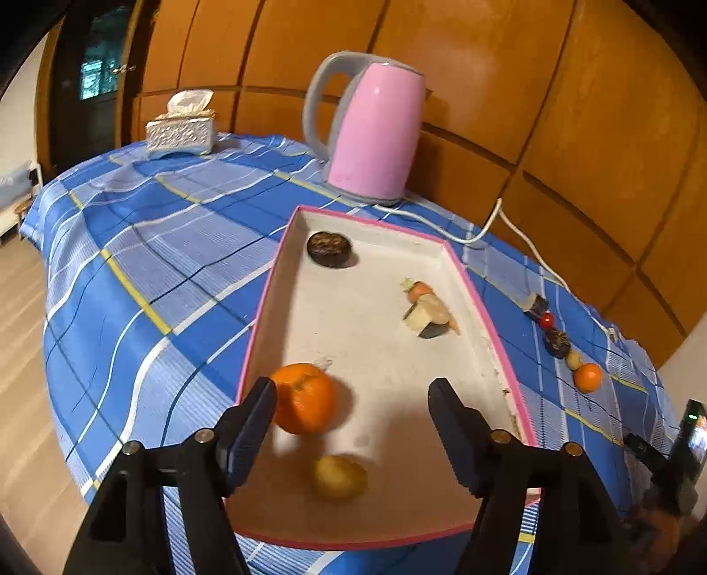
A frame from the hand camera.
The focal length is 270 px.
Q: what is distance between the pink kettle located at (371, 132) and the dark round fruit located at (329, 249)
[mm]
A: Roughly 217 mm.
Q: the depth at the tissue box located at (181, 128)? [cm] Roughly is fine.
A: The camera is 40 cm from the tissue box located at (181, 128).
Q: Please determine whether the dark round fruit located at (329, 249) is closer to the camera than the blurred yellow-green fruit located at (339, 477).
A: no
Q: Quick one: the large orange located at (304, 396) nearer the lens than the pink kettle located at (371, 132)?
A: yes
